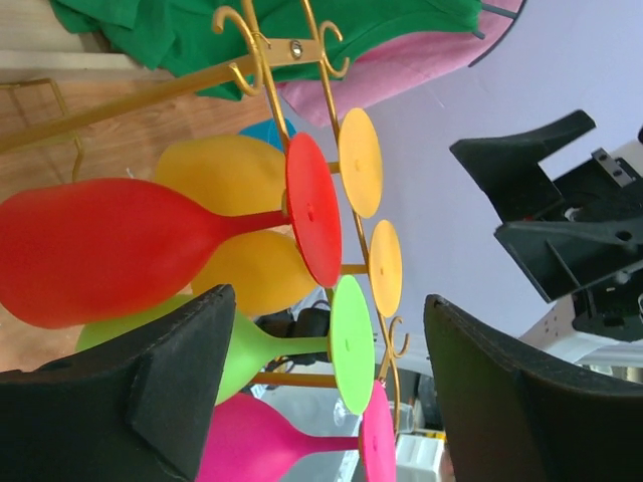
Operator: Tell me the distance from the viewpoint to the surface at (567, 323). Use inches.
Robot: It's 17.4 inches away.
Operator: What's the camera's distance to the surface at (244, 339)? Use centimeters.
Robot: I'd estimate 23.0 centimeters.
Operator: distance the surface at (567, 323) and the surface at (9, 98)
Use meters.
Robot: That's roughly 0.628 meters.
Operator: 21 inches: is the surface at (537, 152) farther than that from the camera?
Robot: no
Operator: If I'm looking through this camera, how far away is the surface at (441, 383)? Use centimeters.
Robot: 11.9 centimeters from the camera.
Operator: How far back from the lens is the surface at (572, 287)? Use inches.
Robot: About 10.8 inches.
